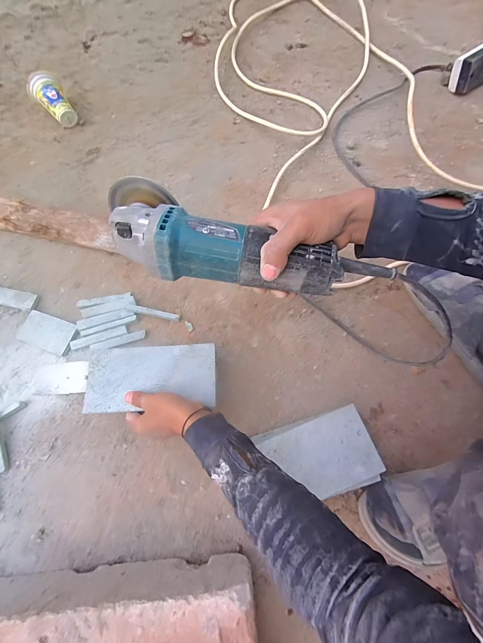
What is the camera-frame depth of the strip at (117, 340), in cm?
50.8
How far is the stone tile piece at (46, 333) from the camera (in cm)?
51.4
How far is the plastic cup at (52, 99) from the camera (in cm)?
63.2
